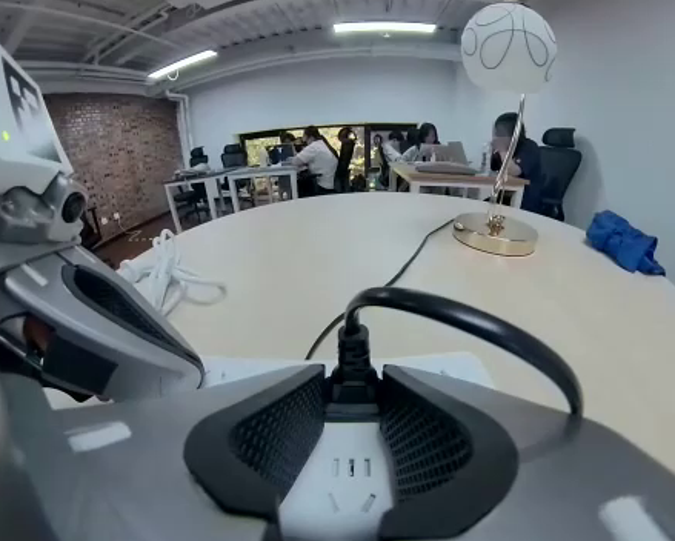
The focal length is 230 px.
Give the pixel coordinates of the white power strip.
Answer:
(340, 474)

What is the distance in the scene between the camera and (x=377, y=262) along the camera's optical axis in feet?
0.985

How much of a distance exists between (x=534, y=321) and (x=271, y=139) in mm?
4099

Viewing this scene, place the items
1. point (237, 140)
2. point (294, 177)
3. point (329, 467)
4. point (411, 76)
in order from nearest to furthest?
point (329, 467) < point (294, 177) < point (411, 76) < point (237, 140)

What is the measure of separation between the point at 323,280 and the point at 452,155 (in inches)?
61.91

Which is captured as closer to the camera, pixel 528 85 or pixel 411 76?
pixel 528 85

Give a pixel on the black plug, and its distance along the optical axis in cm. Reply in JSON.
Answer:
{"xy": [349, 361], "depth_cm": 10.7}

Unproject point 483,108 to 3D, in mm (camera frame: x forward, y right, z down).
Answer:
(2110, 1740, -1968)

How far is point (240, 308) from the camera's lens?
9.11 inches

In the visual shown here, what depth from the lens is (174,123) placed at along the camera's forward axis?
133.10 inches

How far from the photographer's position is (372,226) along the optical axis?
0.420 meters

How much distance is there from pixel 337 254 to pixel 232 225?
0.902 feet

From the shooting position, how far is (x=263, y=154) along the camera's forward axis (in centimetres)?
219.2

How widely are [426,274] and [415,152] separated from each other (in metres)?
2.162

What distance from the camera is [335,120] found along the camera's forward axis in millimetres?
3078

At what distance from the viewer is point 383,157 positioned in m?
2.969

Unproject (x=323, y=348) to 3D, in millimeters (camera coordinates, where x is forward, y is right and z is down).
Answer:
(180, -11, 61)

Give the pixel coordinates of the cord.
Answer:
(482,323)

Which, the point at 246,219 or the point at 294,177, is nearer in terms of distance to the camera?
the point at 246,219

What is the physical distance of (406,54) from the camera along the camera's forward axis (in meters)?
2.223
